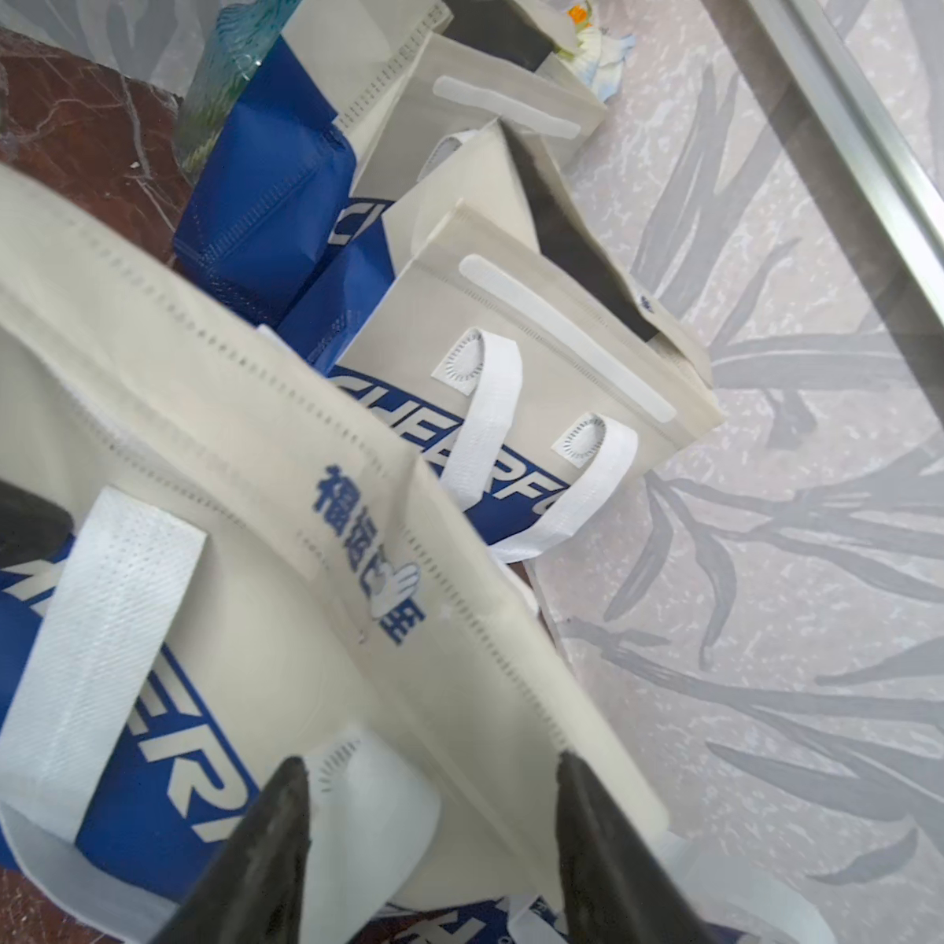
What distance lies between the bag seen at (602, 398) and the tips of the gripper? 22.5cm
